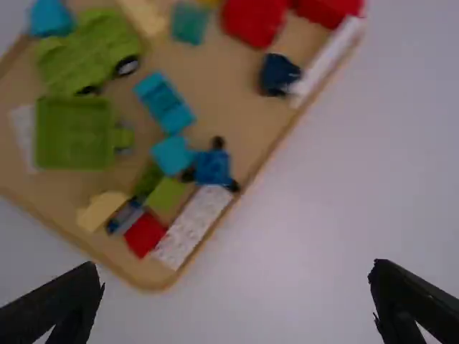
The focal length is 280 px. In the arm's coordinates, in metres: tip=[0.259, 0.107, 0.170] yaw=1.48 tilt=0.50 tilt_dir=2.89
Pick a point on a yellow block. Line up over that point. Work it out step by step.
Yellow block: pixel (102, 209)
Going straight down, the gripper lands at: (219, 215)
Offset right in the image ≈ -0.108 m
Offset up in the image ≈ 0.009 m
Image right, in the arm's axes = (cos(yaw), sin(yaw)) = (cos(1.48), sin(1.48)) = (0.091, 0.996)
Image up, in the arm's axes = (-sin(yaw), cos(yaw)) = (-0.996, 0.091)
Move = offset right × image right + offset up × image up = -0.108 × (0.091, 0.996) + 0.009 × (-0.996, 0.091) = (-0.019, -0.107) m
Target = tip + move = (0.259, 0.107) + (-0.019, -0.107) = (0.240, 0.000) m
Distance to move = √((-0.019)² + (-0.107)²) = 0.109 m
Lined up already (within 0.02 m)? 0.109 ≥ 0.02, so no
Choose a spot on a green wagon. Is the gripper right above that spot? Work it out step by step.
Green wagon: pixel (74, 137)
Going straight down, the gripper lands at: (219, 215)
Offset right in the image ≈ -0.130 m
Offset up in the image ≈ 0.074 m
Image right, in the arm's axes = (cos(yaw), sin(yaw)) = (cos(1.48), sin(1.48)) = (0.091, 0.996)
Image up, in the arm's axes = (-sin(yaw), cos(yaw)) = (-0.996, 0.091)
Move = offset right × image right + offset up × image up = -0.130 × (0.091, 0.996) + 0.074 × (-0.996, 0.091) = (-0.086, -0.123) m
Target = tip + move = (0.259, 0.107) + (-0.086, -0.123) = (0.173, -0.016) m
Distance to move = √((-0.086)² + (-0.123)²) = 0.150 m
Lined up (within 0.02 m)? 0.150 ≥ 0.02, so no
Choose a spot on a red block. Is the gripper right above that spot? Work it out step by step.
Red block: pixel (145, 233)
Going straight down, the gripper lands at: (219, 215)
Offset right in the image ≈ -0.072 m
Offset up in the image ≈ -0.016 m
Image right, in the arm's axes = (cos(yaw), sin(yaw)) = (cos(1.48), sin(1.48)) = (0.091, 0.996)
Image up, in the arm's axes = (-sin(yaw), cos(yaw)) = (-0.996, 0.091)
Move = offset right × image right + offset up × image up = -0.072 × (0.091, 0.996) + (-0.016) × (-0.996, 0.091) = (0.009, -0.073) m
Target = tip + move = (0.259, 0.107) + (0.009, -0.073) = (0.268, 0.034) m
Distance to move = √(0.009² + (-0.073)²) = 0.074 m
Lined up (within 0.02 m)? 0.074 ≥ 0.02, so no
